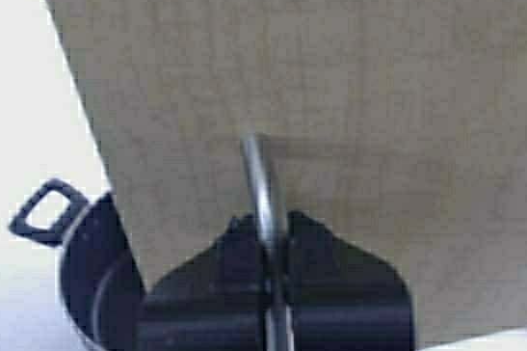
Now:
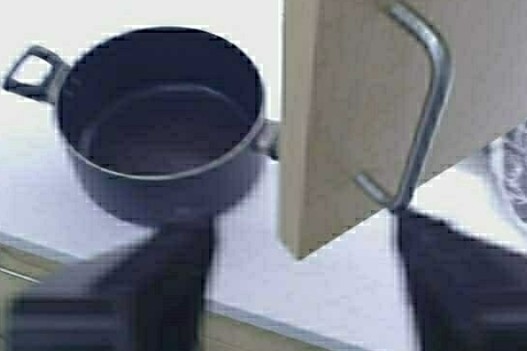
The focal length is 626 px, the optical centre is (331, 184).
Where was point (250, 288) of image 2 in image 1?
out of view
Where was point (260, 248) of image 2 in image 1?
out of view
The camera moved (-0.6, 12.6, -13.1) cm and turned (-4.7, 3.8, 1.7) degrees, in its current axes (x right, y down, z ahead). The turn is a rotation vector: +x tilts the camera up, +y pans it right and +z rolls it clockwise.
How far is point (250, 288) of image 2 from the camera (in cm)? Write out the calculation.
In image 1: out of view, so can't triangulate
Depth by eye ≈ 65.9 cm
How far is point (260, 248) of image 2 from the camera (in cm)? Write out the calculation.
In image 1: out of view, so can't triangulate
Depth by eye ≈ 68.9 cm
